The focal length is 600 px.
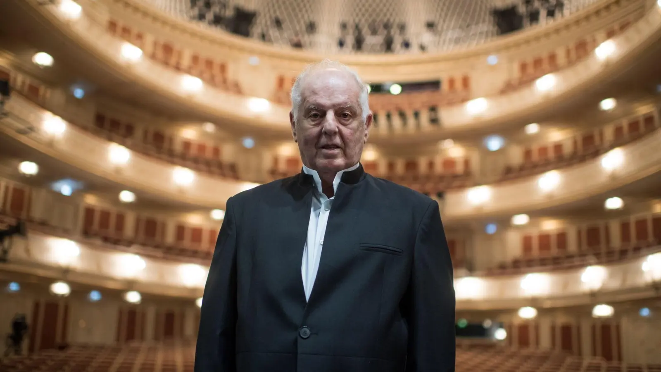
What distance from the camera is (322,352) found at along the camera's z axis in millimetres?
1832

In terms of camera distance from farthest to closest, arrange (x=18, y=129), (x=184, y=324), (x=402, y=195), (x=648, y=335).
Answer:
(x=184, y=324) > (x=648, y=335) > (x=18, y=129) > (x=402, y=195)

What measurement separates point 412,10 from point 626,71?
12975 mm

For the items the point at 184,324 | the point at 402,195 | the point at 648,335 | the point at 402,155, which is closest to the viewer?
the point at 402,195

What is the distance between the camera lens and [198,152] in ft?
70.6

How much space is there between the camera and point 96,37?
52.3 ft

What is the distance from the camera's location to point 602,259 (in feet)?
50.5

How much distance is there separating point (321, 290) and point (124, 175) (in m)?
15.3

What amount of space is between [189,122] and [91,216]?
4844 millimetres

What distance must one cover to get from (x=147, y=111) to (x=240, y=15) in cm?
626

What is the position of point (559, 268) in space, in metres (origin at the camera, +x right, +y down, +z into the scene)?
(6.11, 2.20, 16.12)

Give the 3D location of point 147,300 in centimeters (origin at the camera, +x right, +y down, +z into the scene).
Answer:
(-561, 351, 1853)

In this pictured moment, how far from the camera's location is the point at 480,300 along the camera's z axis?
1756 centimetres

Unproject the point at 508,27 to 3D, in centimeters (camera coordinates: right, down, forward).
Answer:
(679, -605, 2300)

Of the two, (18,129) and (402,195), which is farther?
(18,129)

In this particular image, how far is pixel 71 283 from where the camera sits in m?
14.5

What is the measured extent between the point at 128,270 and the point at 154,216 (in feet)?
14.6

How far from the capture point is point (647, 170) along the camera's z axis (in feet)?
45.7

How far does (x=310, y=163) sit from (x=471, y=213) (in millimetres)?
17428

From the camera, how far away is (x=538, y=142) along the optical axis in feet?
67.5

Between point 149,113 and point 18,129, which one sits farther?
point 149,113

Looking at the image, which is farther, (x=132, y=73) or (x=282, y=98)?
(x=282, y=98)

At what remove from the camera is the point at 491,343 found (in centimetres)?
1870
